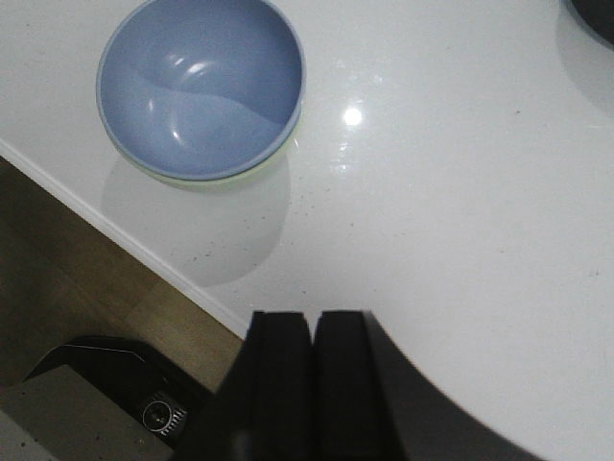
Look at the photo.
> What's the depth of the blue bowl near column 200, row 84 in this frame (mm)? A rough figure will do. Leave out the unit.
356
> depth of the spot at column 159, row 145
[mm] A rough figure will do. Leave out the unit.
334
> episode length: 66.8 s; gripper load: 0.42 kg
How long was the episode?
The episode was 66.8 s long.
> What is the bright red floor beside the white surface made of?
The floor beside the white surface is brown, not bright red, and it looks like wood.
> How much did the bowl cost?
The photo doesn't show what the bowl cost.
> Q: distance between the blue bowl near column 200, row 84 and the spot at column 433, row 83 (mm)? A rough figure will do. Leave out the unit.
187
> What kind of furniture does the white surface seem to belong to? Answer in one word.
Table
